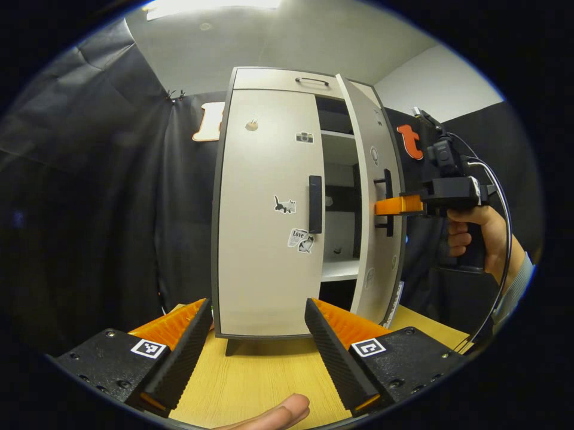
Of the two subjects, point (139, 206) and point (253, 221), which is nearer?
point (253, 221)

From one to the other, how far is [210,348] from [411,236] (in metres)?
1.008

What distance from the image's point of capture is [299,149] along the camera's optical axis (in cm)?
44.5

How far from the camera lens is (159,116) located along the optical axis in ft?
2.232

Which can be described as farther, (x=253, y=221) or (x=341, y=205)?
(x=341, y=205)

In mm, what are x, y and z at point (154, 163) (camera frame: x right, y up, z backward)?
(-608, 284, -708)

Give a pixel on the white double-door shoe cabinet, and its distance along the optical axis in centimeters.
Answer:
(264,77), 45.1 centimeters

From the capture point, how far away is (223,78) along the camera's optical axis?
87.3 cm

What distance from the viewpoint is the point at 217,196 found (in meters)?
0.402

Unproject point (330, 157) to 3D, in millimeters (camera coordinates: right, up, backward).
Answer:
(171, 242, -682)

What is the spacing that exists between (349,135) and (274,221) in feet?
1.162

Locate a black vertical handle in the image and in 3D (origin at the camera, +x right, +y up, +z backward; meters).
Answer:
(315, 204), at (0.061, 0.025, -0.407)

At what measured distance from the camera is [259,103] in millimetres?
440

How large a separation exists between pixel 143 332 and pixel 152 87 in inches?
41.83

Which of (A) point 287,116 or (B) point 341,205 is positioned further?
(B) point 341,205

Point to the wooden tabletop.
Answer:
(258, 376)

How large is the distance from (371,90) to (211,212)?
0.894 m

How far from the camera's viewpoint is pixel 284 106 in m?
0.452

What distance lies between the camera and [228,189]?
0.409m

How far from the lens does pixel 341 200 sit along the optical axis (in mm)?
772
